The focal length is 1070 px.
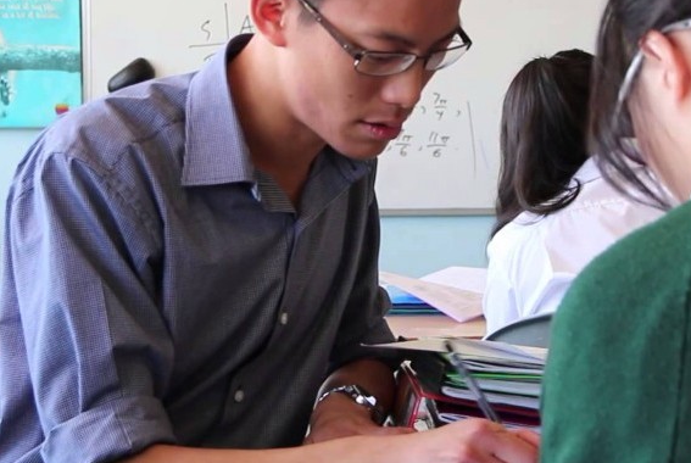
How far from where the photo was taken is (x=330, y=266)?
1449 mm

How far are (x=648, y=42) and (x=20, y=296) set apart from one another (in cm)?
74

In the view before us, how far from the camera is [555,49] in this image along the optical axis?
3.40 m

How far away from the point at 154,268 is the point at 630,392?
684mm

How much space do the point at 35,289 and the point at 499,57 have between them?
2.45 m

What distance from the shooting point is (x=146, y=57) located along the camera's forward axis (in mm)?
3265

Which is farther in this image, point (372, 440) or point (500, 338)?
point (500, 338)

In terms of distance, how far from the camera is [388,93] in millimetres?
1240

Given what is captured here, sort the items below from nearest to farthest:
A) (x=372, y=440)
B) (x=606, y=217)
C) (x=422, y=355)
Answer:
1. (x=372, y=440)
2. (x=422, y=355)
3. (x=606, y=217)

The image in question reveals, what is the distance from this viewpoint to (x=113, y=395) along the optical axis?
1.10 m

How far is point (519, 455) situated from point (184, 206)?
48 centimetres

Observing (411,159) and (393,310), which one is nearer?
(393,310)

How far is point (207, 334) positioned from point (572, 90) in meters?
1.07

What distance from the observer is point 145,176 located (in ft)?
3.96

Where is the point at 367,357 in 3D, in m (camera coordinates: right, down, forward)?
(0.03, 0.18, 1.50)

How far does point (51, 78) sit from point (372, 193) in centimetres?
194

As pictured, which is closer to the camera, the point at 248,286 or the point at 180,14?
the point at 248,286

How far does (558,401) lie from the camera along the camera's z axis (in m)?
0.72

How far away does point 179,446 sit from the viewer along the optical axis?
1.15 metres

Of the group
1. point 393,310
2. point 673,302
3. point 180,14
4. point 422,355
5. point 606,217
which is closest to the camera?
point 673,302

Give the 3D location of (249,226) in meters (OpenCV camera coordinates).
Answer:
(-0.12, -0.01, 1.31)

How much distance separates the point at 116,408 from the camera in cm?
109

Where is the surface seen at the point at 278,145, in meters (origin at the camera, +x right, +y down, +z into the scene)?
(-0.09, -0.11, 1.38)
